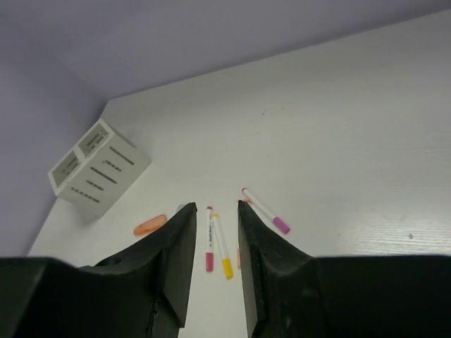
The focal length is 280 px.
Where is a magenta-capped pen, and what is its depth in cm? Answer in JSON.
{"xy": [279, 223], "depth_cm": 45.7}
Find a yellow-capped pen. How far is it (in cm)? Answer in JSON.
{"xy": [218, 229], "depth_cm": 51.6}
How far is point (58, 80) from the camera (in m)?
0.894
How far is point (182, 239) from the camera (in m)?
0.099
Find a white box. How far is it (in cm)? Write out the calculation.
Pixel: (103, 163)
Opposite edges: (69, 201), (126, 138)
Size in the image = sqrt((126 - 69)^2 + (201 - 138)^2) = 85 px
Physical size ≈ 19.2 cm
Depth = focal length * physical size / size in the image = 280 * 19.2 / 85 = 63.2 cm
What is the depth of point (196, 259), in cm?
50.5
